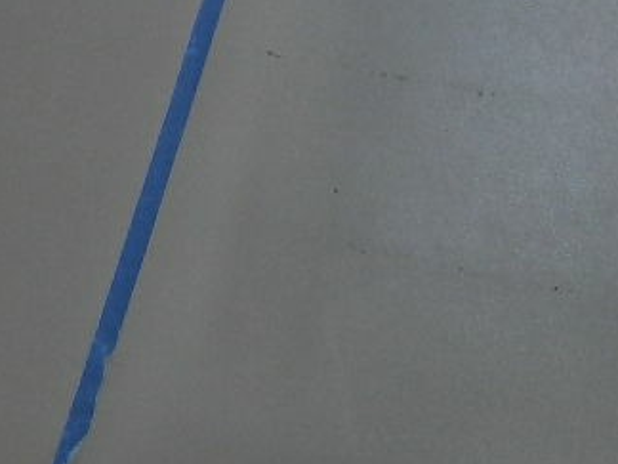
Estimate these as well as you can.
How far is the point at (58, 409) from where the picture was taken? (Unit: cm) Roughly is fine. 36 cm
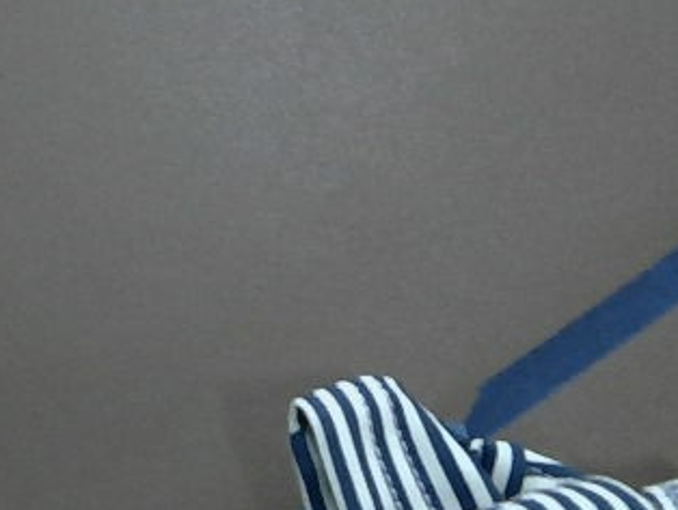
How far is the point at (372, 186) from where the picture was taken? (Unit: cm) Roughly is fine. 24 cm
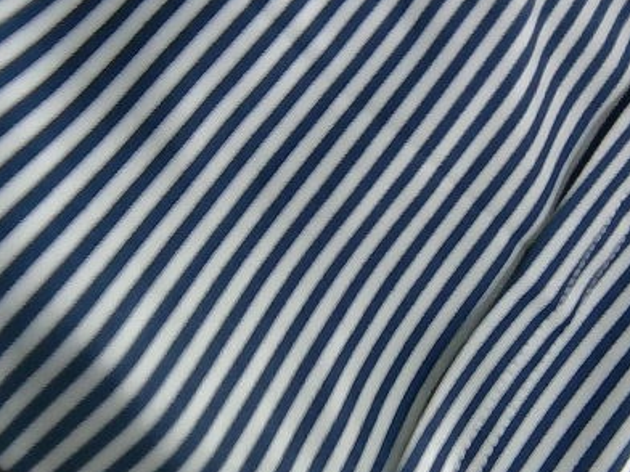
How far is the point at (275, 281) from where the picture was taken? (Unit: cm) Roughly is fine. 17 cm
